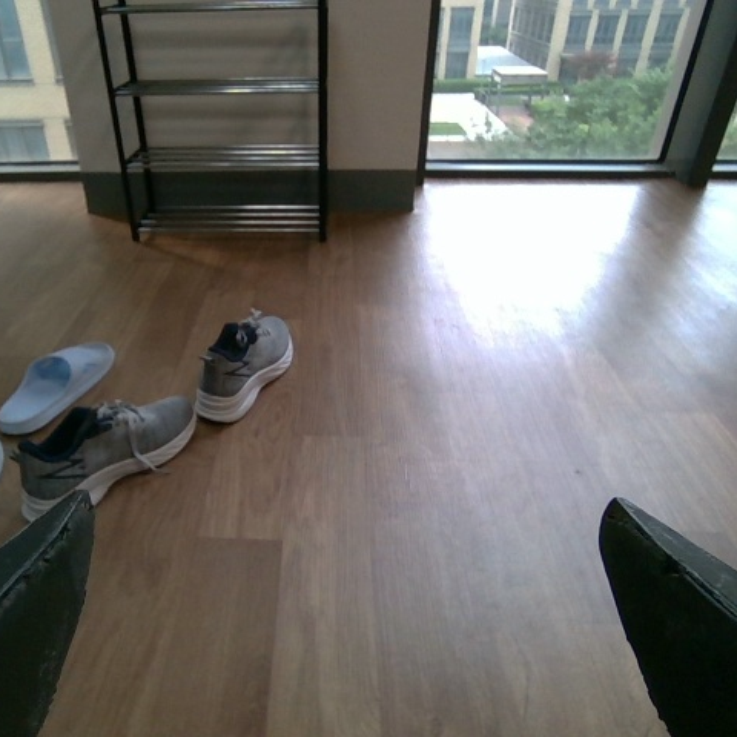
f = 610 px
**Question:** Thinking about the rack @ (306, 215), would the sneaker @ (247, 356) need to go farther away from the camera or closer to the camera to end up in the same spot?
**Answer:** farther

**Question:** Does the sneaker @ (247, 356) measure over 19 cm across? Yes or no?
**Answer:** no

**Question:** From the sneaker @ (247, 356), is the rack @ (306, 215) down or up in the frame?
**Answer:** up

